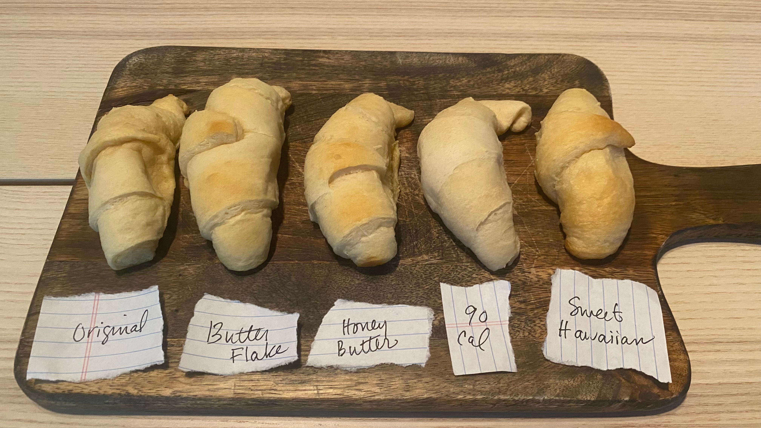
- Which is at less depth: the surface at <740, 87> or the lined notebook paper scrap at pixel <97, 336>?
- The lined notebook paper scrap at pixel <97, 336>
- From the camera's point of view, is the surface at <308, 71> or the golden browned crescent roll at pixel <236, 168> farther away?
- The surface at <308, 71>
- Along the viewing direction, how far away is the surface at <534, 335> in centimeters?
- About 25.1 cm
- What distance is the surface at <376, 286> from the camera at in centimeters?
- About 26.4 cm
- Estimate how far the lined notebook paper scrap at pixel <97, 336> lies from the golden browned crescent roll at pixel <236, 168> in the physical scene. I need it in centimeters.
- About 10.2 cm
